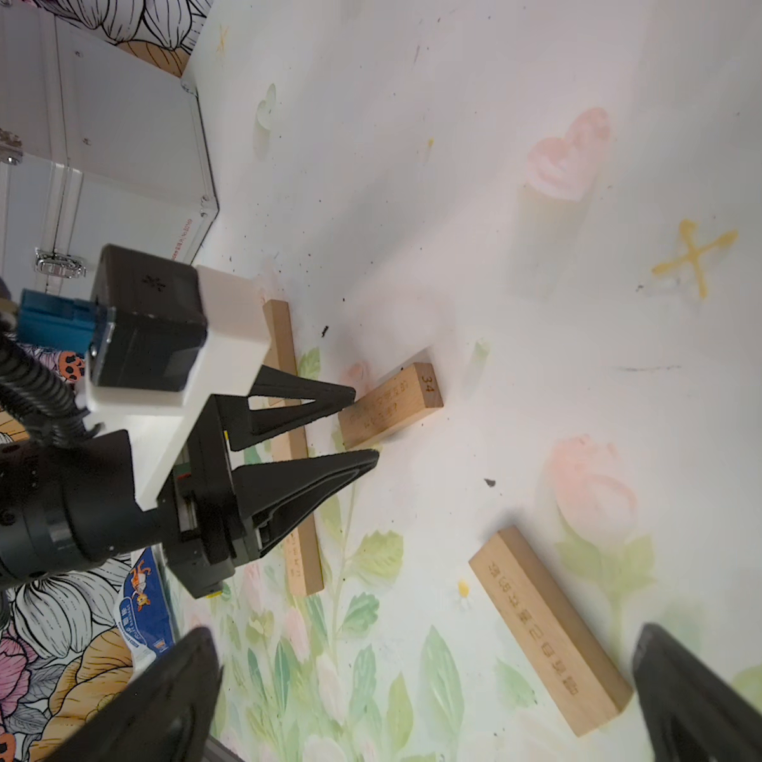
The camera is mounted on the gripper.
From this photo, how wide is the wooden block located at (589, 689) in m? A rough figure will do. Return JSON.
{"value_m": 0.03}
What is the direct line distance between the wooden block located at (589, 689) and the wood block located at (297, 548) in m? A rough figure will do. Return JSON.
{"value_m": 0.22}
